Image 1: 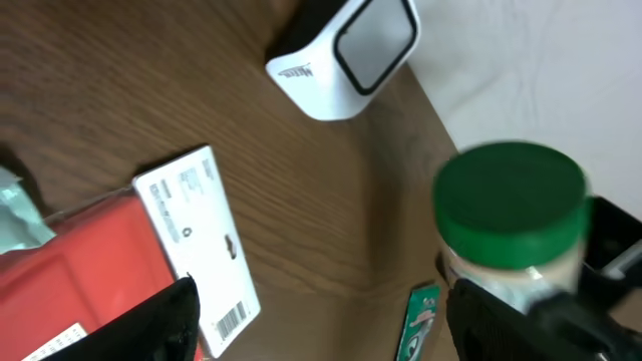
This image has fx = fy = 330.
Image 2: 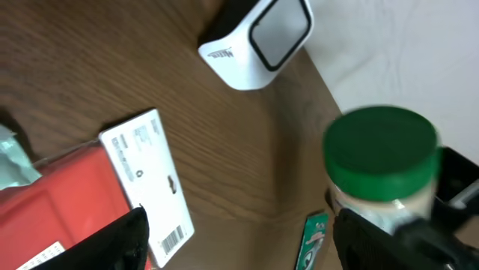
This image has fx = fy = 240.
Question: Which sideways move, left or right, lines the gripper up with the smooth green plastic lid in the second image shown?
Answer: right

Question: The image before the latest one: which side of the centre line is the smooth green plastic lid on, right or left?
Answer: right

